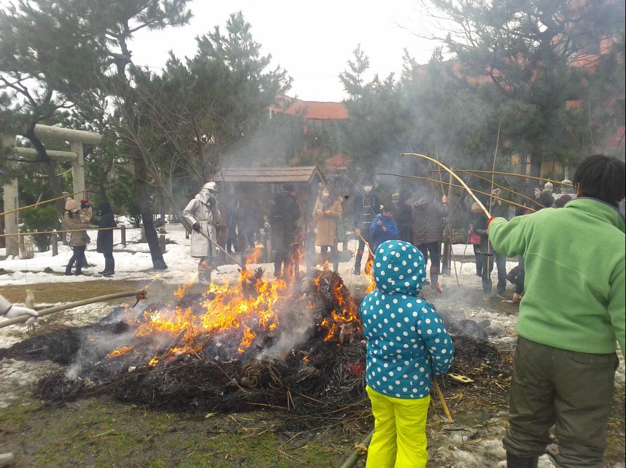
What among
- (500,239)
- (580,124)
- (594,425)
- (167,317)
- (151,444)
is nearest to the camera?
(594,425)

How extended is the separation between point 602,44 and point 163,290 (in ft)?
28.8

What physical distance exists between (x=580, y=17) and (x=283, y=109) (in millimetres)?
9590

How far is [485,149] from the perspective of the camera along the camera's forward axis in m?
9.88

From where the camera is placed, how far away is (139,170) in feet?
36.7

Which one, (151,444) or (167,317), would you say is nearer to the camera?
(151,444)

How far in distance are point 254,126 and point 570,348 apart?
34.7 feet

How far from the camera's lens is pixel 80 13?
9.89m

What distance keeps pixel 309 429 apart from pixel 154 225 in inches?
374

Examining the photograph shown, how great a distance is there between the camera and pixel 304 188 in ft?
43.7

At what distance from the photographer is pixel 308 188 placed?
13422mm

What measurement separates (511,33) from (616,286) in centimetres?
816

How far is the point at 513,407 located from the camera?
253 cm

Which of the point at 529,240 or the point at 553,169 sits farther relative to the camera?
the point at 553,169

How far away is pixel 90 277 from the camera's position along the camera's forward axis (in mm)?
10523

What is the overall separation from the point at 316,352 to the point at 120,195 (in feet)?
43.2

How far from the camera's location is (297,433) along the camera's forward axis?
138 inches

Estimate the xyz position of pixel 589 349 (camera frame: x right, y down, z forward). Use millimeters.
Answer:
(1452, 608, 2201)

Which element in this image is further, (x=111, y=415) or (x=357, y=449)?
(x=111, y=415)

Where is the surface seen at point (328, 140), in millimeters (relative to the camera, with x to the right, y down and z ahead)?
(638, -3777, 16938)

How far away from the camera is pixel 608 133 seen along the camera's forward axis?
4.18m

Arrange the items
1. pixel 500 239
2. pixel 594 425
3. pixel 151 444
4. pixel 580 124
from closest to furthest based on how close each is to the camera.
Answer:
pixel 594 425, pixel 500 239, pixel 151 444, pixel 580 124

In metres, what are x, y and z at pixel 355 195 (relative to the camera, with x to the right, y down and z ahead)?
(1.51, -1.37, 14.76)
